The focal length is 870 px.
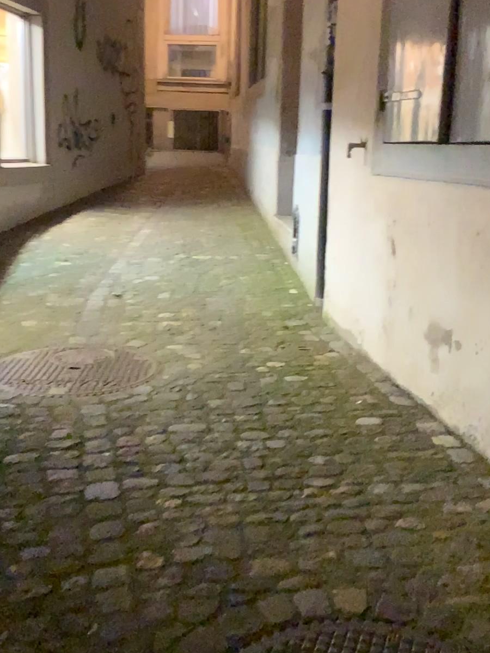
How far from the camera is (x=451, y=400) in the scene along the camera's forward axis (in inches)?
120

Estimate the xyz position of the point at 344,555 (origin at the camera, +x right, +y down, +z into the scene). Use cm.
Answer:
(26, 59, 224)

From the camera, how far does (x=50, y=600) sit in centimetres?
206

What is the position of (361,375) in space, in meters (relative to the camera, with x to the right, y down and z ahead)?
(0.49, 0.21, 3.61)

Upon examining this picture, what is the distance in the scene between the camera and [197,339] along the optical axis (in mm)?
4046

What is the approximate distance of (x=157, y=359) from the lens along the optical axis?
3.74m

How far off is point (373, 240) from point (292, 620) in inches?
83.4

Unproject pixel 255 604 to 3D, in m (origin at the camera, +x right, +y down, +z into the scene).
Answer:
(0.02, 0.65, 2.03)

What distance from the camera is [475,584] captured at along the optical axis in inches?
83.1

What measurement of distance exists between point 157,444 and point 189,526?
1.81 ft

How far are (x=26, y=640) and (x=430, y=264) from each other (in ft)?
6.37

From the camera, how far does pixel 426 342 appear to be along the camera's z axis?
10.6ft

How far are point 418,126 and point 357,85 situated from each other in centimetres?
81

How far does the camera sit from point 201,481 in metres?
2.63

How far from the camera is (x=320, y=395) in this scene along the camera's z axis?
3.35m

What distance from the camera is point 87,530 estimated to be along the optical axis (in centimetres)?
236
